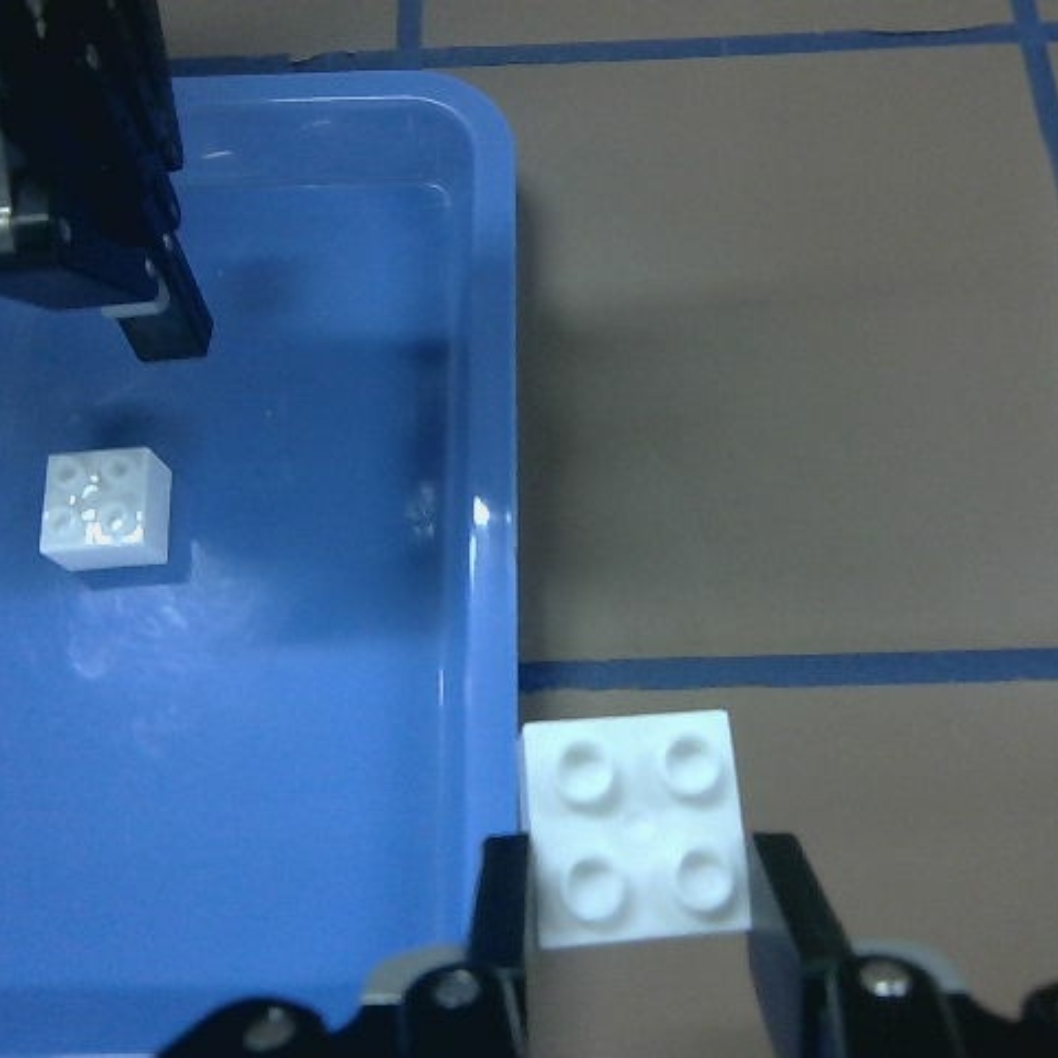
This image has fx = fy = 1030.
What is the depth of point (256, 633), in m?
0.318
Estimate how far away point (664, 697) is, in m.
0.310
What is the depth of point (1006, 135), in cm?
37.4
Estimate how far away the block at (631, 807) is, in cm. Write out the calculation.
True size ~ 3.2 cm
Opposite edges: (623, 716), (644, 938)
Size in pixels = sqrt((644 - 623)**2 + (938 - 716)**2) = 223 px
Depth = focal length * true size / size in pixels = 1030 * 3.2 / 223 = 14.8 cm
